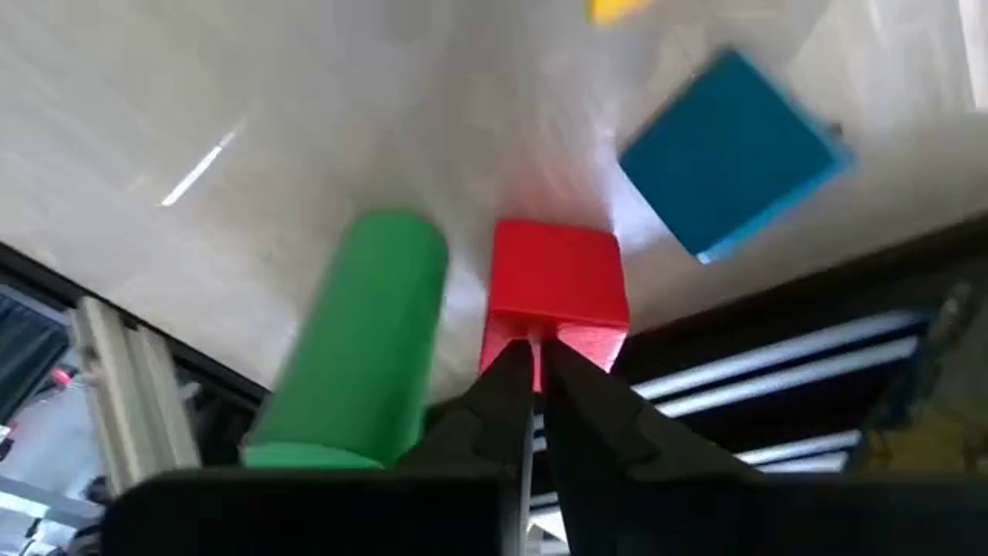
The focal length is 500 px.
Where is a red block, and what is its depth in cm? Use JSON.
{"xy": [559, 286], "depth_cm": 11.1}
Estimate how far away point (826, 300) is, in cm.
13.2
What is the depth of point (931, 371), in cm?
11.0
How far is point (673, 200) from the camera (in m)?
0.108
